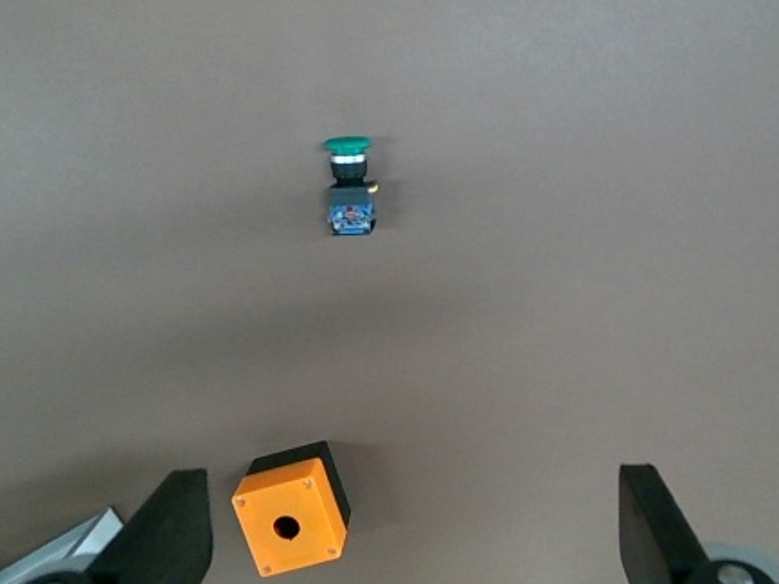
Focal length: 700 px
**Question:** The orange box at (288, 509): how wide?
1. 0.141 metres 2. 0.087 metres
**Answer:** 2.

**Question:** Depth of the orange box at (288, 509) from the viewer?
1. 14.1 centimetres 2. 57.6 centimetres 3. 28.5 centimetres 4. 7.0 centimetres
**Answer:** 2.

